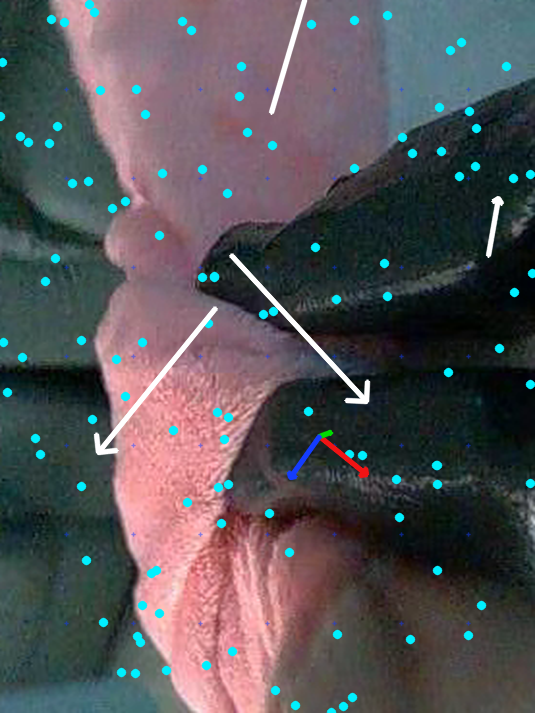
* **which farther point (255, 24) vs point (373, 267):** Point (255, 24).
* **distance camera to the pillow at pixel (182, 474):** 9.6 cm.
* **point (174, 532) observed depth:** 10.2 cm.
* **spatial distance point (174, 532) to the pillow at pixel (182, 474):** 1.1 cm.
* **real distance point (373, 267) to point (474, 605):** 3.0 cm.
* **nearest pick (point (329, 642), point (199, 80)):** Point (329, 642).
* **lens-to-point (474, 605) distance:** 6.7 cm.
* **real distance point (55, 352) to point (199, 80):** 91.9 cm.
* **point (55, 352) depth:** 100.2 cm.
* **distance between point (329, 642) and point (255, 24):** 9.1 cm.
